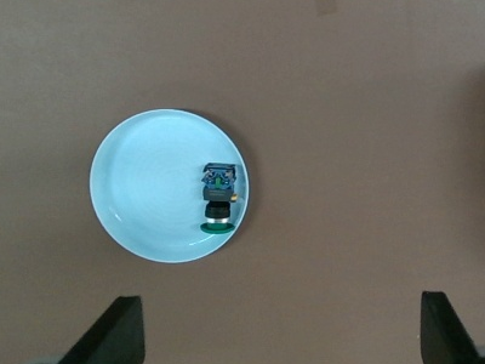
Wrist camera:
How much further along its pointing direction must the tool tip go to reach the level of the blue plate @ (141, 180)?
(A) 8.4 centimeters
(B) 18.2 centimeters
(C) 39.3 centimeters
(C) 39.3 centimeters
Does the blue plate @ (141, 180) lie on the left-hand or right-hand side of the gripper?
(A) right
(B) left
(B) left
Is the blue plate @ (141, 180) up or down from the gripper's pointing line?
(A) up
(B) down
(B) down
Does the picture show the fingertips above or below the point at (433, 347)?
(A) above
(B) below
(A) above
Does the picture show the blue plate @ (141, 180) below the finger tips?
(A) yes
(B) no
(B) no
